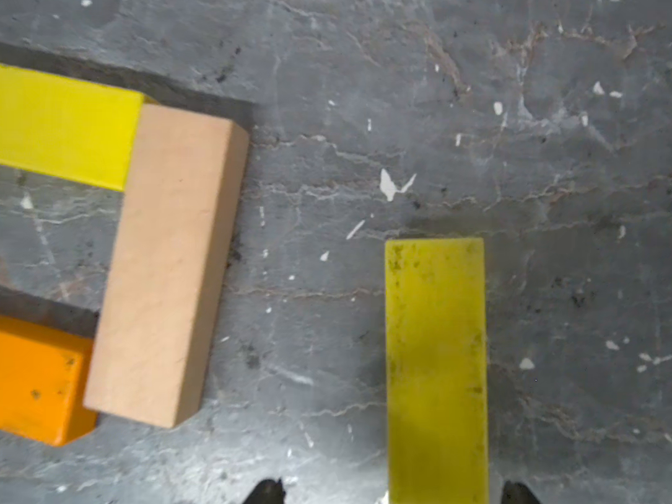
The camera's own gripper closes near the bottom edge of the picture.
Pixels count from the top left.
- Which one is less far from the gripper tips: the yellow bar at (25, 119) or the yellow block at (438, 437)?
= yellow block
